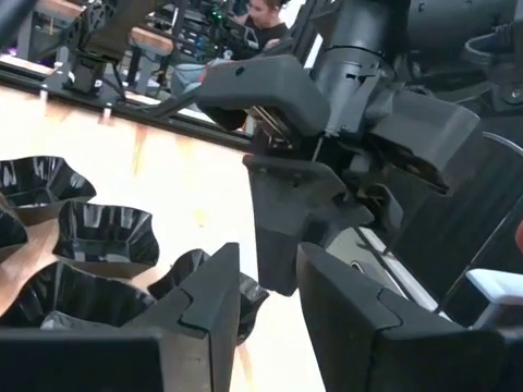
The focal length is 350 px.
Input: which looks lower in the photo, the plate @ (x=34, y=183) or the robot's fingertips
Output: the robot's fingertips
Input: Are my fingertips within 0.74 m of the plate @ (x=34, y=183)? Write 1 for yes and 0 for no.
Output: 1
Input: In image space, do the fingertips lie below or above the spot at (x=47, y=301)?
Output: above
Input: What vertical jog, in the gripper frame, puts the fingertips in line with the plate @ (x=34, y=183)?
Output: down: 0.059 m
